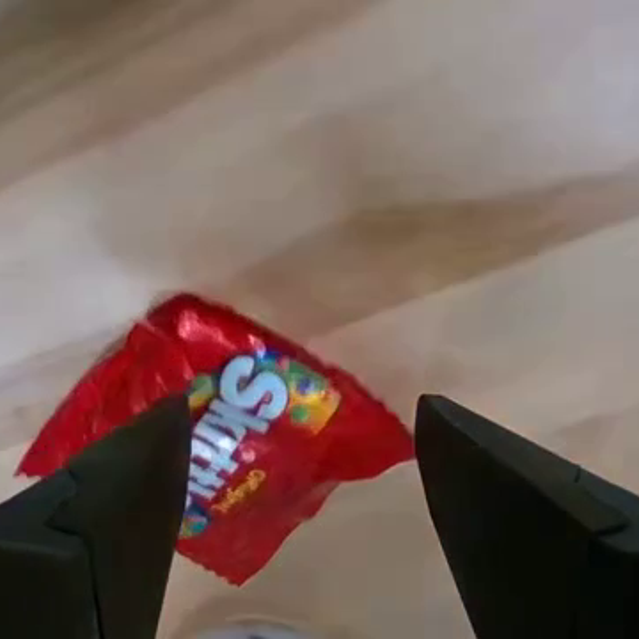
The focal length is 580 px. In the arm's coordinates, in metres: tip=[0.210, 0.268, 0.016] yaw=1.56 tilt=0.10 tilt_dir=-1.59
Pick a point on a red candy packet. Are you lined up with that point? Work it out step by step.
Red candy packet: pixel (295, 433)
Where the gripper would land: (311, 396)
Gap right in the picture: about -0.003 m
Gap up in the picture: about -0.009 m
Picture right, in the arm's axes = (cos(yaw), sin(yaw)) = (cos(1.56), sin(1.56)) = (0.011, 1.000)
Picture up, in the arm's axes = (-sin(yaw), cos(yaw)) = (-1.000, 0.011)
Move = gap right * picture right + gap up * picture up = -0.003 * (0.011, 1.000) + (-0.009) * (-1.000, 0.011) = (0.009, -0.003) m
Target = tip + move = (0.210, 0.268) + (0.009, -0.003) = (0.219, 0.265) m
Length of the move = sqrt(0.009^2 + (-0.003)^2) = 0.009 m
Lined up (within 0.02 m)? 0.009 < 0.02, so yes
